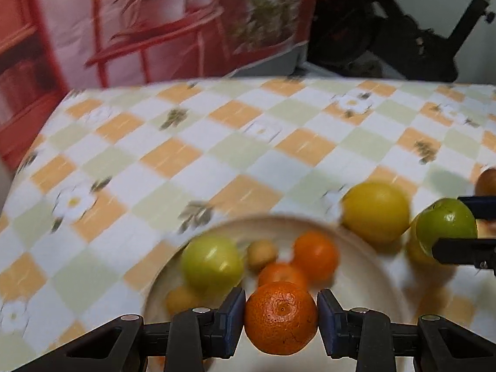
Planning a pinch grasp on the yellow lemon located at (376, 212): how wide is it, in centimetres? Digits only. 6.0
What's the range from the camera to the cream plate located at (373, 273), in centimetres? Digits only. 25.9
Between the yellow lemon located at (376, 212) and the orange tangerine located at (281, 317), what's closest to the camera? orange tangerine
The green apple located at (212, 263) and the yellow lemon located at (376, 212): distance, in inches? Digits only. 5.6
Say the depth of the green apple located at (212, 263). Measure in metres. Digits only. 0.228
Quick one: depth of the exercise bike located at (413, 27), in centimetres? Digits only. 95.8
